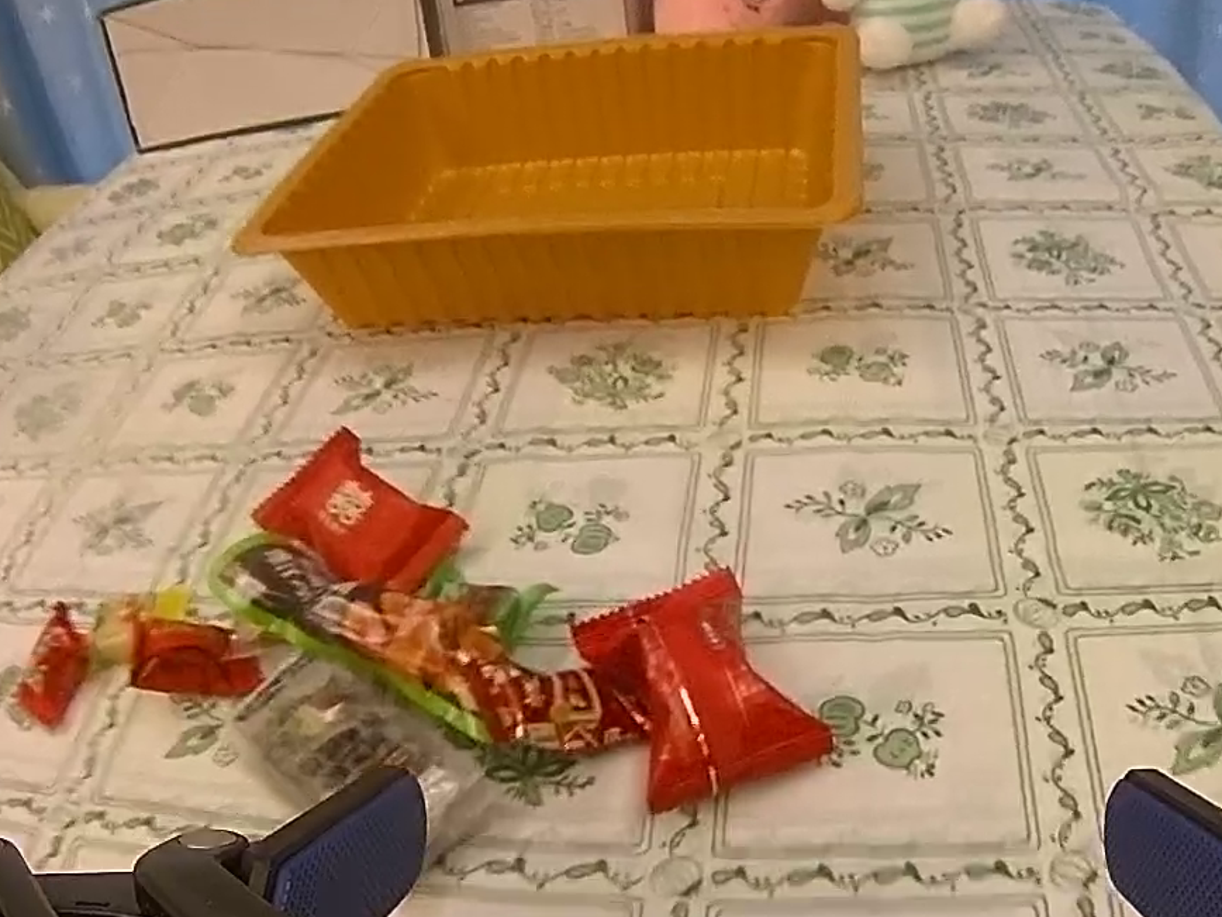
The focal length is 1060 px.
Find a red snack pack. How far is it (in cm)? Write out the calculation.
Pixel: (669, 654)
Edges: (660, 594), (745, 781)
Size in pixels = √((745 − 660)² + (781 − 594)²) = 205 px
Actual size ≈ 5.7 cm
Distance from the camera = focal length × actual size ÷ size in pixels = 1060 × 5.7 ÷ 205 = 29.5 cm
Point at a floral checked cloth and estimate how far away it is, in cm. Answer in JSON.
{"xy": [1100, 469], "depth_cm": 36.5}
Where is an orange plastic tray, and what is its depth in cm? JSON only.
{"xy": [662, 176], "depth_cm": 54.9}
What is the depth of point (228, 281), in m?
0.52
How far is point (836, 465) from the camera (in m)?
0.38
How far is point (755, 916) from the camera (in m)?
0.25
